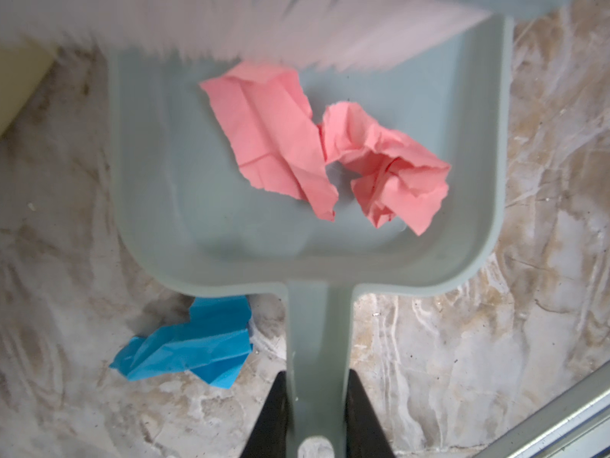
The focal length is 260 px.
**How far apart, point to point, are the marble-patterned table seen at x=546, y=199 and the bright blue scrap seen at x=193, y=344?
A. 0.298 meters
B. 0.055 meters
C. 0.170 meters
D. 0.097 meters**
C.

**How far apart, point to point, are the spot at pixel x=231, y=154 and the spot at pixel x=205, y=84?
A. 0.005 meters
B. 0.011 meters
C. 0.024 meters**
C.

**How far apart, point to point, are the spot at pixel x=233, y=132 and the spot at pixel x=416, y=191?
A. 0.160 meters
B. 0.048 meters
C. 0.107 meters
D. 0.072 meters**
D.

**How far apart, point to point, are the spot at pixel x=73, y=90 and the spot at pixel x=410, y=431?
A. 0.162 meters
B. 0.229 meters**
B.

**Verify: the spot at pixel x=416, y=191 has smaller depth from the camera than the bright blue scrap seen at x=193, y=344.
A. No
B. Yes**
B.

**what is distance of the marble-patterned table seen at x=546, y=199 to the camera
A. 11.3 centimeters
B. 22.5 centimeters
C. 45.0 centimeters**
A.

